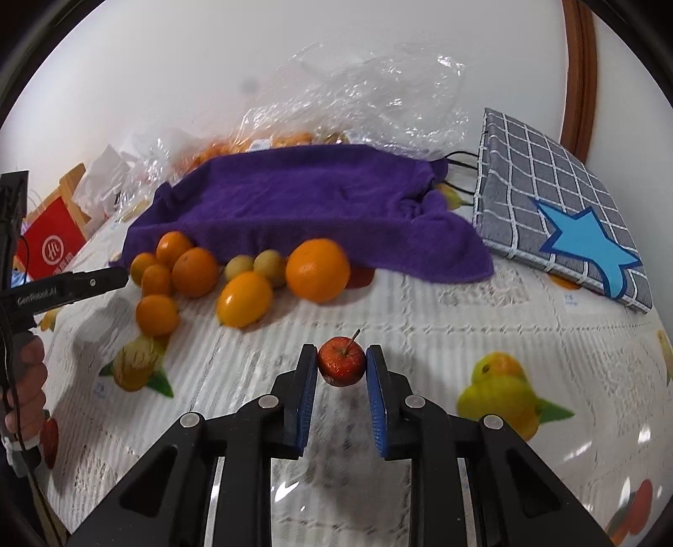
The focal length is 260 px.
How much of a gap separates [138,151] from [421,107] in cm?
48.8

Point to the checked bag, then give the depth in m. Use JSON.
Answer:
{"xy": [547, 202], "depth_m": 0.226}

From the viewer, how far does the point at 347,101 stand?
0.352 metres

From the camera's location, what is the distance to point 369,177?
307 mm

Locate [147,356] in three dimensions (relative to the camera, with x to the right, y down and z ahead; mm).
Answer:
(-145, 52, 148)

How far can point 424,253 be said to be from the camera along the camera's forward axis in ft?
0.577

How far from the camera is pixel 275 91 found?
377 mm

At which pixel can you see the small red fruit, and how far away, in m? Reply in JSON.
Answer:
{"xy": [342, 365], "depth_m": 0.107}

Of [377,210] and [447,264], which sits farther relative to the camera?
[377,210]

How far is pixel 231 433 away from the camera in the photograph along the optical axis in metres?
0.058

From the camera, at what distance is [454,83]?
0.228 meters

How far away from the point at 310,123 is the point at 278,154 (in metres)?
0.120

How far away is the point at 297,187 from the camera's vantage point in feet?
0.989

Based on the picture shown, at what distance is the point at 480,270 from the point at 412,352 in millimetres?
90

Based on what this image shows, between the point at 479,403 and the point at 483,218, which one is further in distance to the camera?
the point at 483,218

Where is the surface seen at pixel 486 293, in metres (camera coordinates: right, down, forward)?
(0.108, 0.006, 0.172)

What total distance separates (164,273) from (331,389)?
16.5 centimetres

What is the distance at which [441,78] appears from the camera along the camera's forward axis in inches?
9.08

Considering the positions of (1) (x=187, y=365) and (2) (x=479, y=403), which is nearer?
(2) (x=479, y=403)
